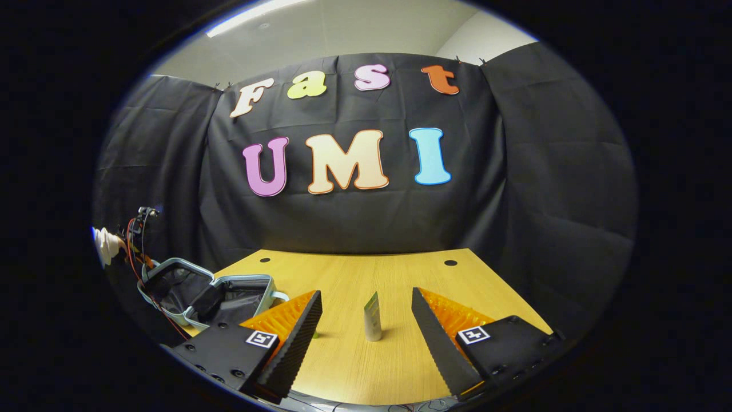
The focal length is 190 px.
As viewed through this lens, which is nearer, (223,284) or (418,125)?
(223,284)

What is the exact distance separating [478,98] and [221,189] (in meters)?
1.70

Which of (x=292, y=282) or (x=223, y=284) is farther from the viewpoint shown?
(x=292, y=282)

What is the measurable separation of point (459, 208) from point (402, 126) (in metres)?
0.53

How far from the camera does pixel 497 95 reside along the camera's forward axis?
0.69 meters

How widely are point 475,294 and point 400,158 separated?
707mm

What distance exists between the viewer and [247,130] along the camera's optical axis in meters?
0.84

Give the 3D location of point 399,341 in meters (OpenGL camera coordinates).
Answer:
(0.077, -0.347, -0.327)

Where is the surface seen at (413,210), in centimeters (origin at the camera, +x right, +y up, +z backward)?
(21.7, 0.3, -83.0)

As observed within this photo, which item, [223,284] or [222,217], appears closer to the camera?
[223,284]

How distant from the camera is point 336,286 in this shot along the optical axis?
603 millimetres

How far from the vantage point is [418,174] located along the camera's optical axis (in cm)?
81.2

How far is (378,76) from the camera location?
32.35 inches

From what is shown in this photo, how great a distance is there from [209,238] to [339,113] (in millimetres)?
1237

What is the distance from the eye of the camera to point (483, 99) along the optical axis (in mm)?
739

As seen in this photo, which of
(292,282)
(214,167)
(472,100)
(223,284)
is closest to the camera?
(223,284)

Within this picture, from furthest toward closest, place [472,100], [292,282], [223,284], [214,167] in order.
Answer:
[214,167] → [472,100] → [292,282] → [223,284]

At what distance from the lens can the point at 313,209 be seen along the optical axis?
860 millimetres

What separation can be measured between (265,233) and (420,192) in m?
0.85

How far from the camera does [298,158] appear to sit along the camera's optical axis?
0.84 metres

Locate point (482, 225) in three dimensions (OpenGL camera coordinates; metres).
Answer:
(0.594, -0.082, -0.810)

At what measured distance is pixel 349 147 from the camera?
83.6cm

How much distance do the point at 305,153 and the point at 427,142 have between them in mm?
599
